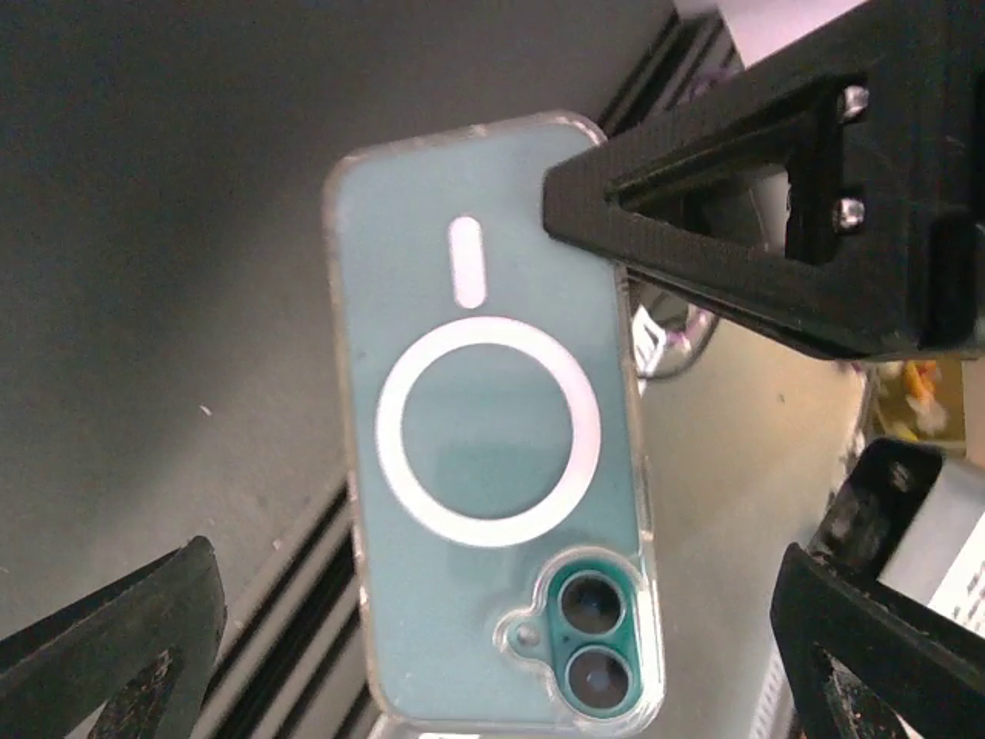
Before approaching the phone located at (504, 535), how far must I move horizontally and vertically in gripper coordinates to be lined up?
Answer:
0.1 cm to the right, then 2.7 cm down.
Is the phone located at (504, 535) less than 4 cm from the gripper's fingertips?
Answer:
No.
